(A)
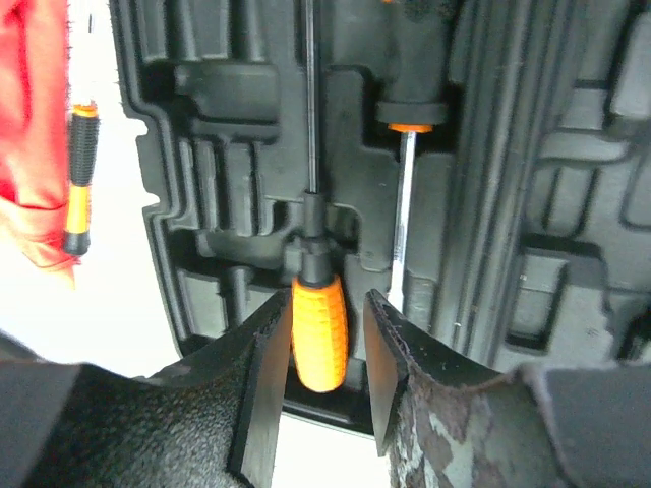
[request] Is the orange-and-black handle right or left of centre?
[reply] left
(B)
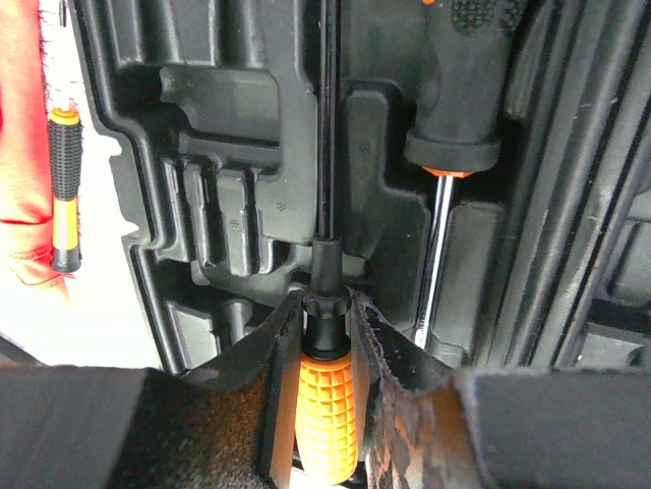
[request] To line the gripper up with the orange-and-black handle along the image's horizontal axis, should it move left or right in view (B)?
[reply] left
